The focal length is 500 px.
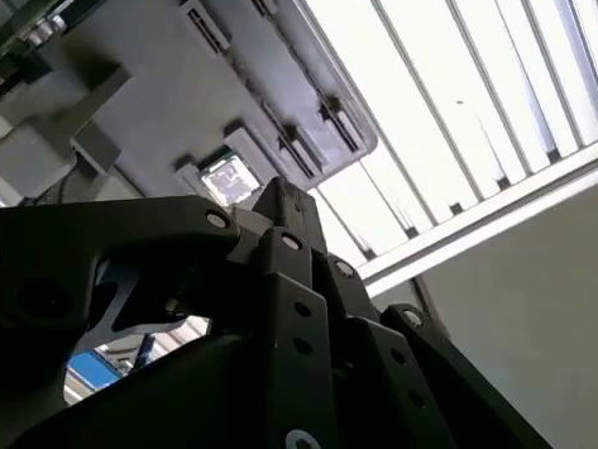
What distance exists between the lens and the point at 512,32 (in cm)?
33.8

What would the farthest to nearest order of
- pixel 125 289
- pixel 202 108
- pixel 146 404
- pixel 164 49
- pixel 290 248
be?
1. pixel 202 108
2. pixel 164 49
3. pixel 290 248
4. pixel 125 289
5. pixel 146 404

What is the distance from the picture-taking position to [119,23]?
314mm

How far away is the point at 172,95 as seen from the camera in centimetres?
34.1

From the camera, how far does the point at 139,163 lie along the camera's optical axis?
0.36 metres

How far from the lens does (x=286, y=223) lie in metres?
0.13

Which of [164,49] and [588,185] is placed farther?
[588,185]

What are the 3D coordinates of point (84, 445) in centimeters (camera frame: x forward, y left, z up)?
(5.7, 2.5, -2.6)

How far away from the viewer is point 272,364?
0.241 feet

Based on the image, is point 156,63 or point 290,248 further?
point 156,63

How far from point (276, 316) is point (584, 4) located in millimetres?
347

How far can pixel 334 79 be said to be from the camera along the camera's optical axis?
341 mm

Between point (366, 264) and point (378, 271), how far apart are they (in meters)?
0.01

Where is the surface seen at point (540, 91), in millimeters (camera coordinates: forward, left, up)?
(361, -169, 93)

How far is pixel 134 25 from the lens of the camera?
0.32 meters

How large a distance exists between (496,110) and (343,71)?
0.379 ft

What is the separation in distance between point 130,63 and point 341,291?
0.905 feet

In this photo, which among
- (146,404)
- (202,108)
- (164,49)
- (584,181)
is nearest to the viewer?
(146,404)

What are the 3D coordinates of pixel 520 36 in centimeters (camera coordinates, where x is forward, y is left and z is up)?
(34.0, -14.6, 12.5)

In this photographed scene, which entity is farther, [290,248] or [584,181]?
[584,181]

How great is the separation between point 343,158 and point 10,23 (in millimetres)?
243

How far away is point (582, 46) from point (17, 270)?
1.251ft

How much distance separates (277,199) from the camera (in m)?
0.15
